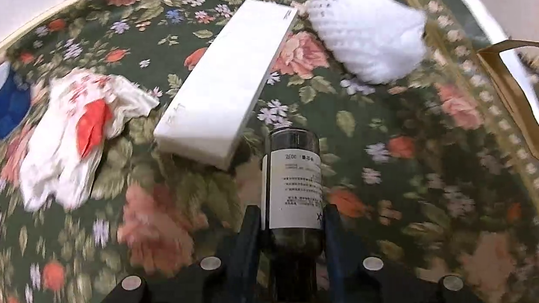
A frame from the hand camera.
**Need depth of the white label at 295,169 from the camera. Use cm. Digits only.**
11.1

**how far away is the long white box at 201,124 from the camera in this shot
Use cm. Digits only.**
14.5

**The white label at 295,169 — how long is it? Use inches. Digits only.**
1.3

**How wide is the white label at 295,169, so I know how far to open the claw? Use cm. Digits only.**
2.2

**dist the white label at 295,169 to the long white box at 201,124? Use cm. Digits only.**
6.7

